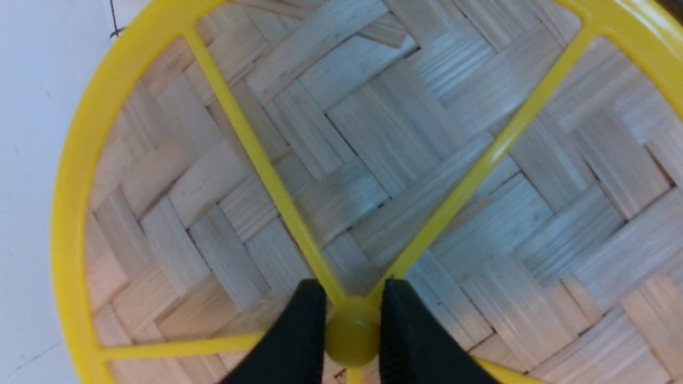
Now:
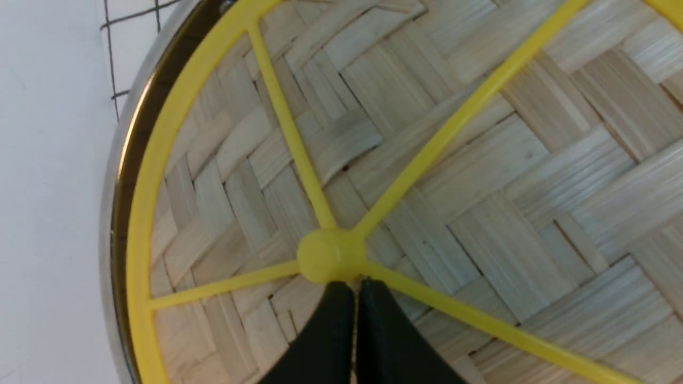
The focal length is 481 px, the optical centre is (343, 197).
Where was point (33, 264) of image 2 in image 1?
hidden
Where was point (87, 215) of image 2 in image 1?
hidden
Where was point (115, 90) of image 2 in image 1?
hidden
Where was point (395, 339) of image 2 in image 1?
on the gripper
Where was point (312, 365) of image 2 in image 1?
on the gripper
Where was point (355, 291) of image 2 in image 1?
on the gripper
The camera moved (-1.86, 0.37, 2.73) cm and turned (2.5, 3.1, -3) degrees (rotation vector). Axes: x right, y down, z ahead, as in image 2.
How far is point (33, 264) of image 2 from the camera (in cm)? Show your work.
Same point in image 1: hidden, so can't triangulate
Depth: about 24.6 cm
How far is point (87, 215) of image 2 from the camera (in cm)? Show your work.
Same point in image 1: hidden, so can't triangulate
Depth: about 27.7 cm
